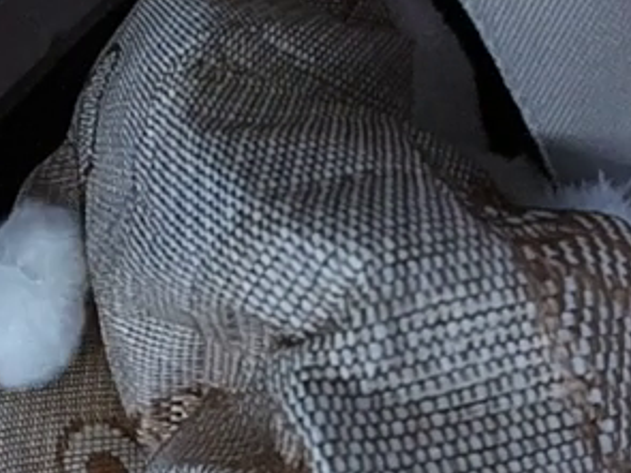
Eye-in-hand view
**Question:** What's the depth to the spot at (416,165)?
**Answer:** approximately 102 millimetres

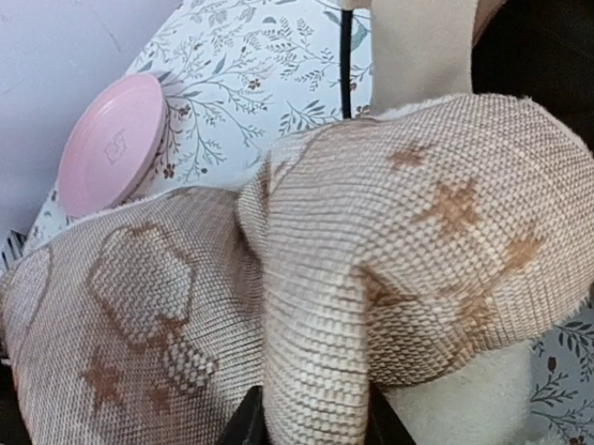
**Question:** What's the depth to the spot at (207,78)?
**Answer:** approximately 391 millimetres

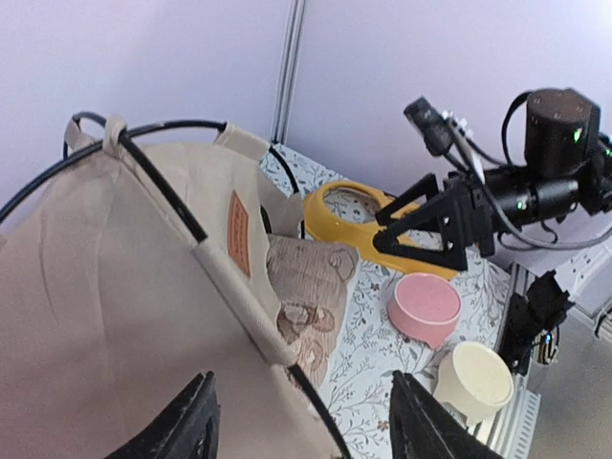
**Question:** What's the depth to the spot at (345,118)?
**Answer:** approximately 797 millimetres

